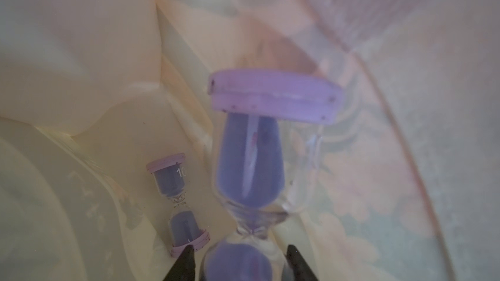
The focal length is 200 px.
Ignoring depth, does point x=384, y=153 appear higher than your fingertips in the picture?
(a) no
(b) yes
b

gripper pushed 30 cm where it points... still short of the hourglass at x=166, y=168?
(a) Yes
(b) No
b

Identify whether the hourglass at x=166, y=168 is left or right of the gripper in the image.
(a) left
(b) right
a

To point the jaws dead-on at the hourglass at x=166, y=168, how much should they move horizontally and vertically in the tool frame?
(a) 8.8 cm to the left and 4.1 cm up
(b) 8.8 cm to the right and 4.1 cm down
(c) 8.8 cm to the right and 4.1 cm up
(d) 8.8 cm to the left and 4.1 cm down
d

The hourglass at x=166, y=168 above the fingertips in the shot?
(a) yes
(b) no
a

